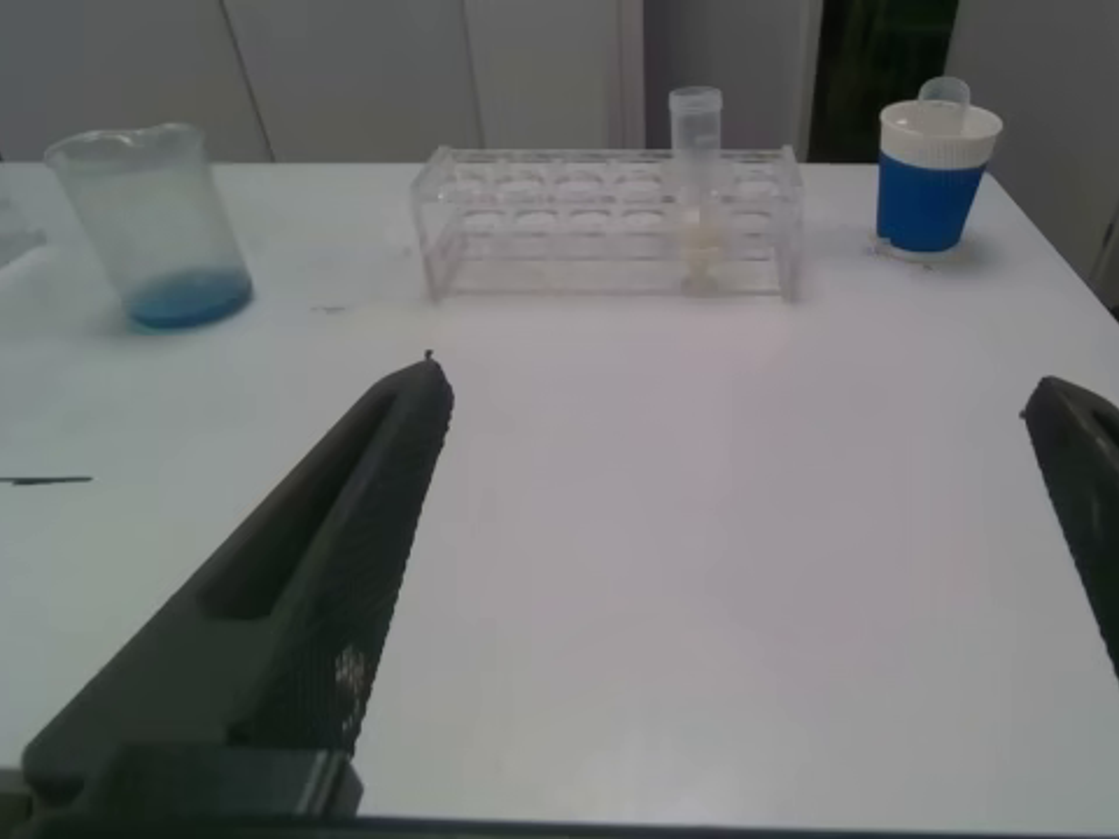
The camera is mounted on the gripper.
The true length of the blue-banded white paper cup at pixel (x=938, y=143), not its pixel size, is 10 centimeters.
A gripper closing on the blue-banded white paper cup at pixel (x=938, y=143) needs an opening of about 6 centimeters.
